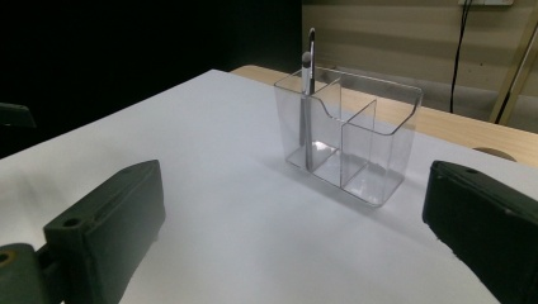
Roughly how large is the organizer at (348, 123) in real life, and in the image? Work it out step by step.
Real size ≈ 13.3 cm
Edges: (279, 121), (411, 150)
Apparent size = √((411 - 279)² + (150 - 121)²) = 135 px
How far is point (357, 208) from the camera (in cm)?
26.6
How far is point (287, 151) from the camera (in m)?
0.325
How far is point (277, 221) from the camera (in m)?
0.268
